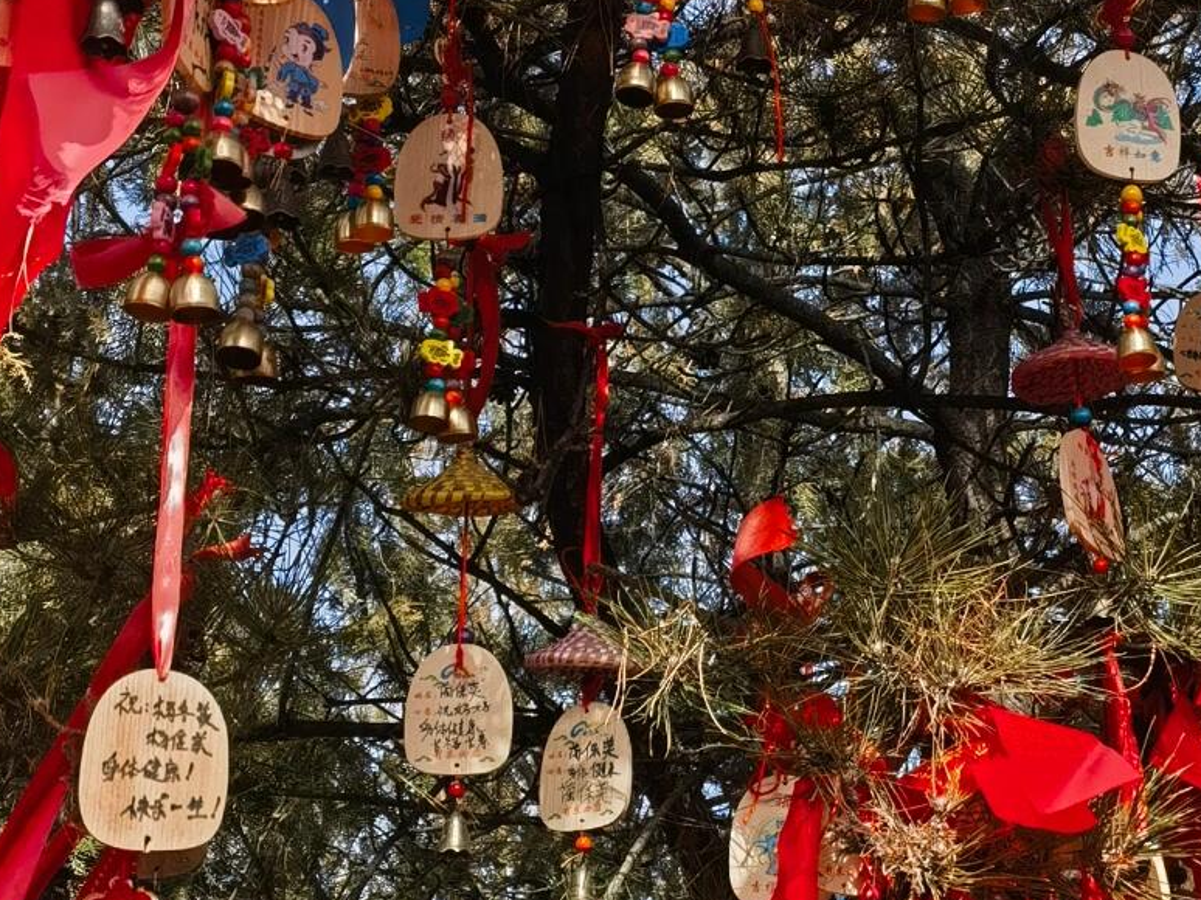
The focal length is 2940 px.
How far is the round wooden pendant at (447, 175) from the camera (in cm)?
218.6
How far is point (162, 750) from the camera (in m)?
1.83
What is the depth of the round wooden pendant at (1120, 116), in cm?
232.6
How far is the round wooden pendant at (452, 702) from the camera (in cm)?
217.8
